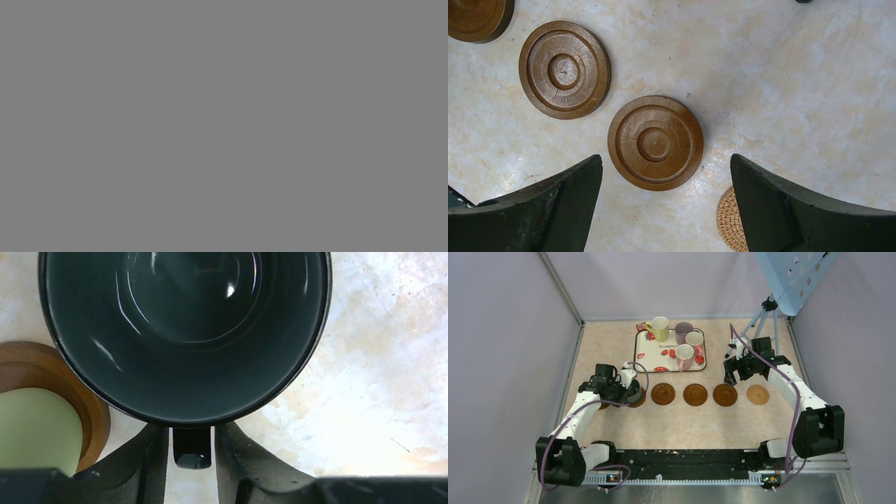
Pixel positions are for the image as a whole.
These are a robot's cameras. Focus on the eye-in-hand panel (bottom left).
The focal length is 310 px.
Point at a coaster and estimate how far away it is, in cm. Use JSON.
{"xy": [30, 366], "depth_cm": 20.2}
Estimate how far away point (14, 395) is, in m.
0.19
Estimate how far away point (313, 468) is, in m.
0.23
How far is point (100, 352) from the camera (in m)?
0.11
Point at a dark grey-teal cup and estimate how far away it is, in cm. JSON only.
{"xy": [184, 305], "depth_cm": 13.3}
